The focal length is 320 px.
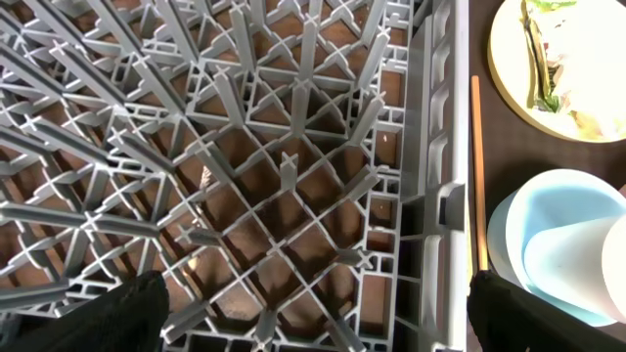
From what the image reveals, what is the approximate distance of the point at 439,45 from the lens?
0.249 meters

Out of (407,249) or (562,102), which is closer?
(407,249)

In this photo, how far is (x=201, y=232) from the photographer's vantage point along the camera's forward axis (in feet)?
0.730

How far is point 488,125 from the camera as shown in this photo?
0.314m

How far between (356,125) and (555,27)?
239 mm

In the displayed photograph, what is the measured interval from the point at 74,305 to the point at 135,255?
5.2 cm

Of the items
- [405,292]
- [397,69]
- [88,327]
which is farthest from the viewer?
[397,69]

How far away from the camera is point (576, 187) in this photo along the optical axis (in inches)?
10.26

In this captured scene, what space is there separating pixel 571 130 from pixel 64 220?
0.451 m

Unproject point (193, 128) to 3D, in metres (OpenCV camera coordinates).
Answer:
(-0.110, -0.043, 0.284)

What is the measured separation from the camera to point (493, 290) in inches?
3.27

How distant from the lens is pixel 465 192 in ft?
0.636

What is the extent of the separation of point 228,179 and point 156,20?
0.601ft

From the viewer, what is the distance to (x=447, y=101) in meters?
0.231

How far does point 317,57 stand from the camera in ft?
1.031

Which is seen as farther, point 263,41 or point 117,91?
point 263,41

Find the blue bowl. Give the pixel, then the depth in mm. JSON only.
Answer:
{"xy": [556, 202], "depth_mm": 277}

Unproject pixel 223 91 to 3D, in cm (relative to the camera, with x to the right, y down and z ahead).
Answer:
(-6.6, -6.1, 22.8)
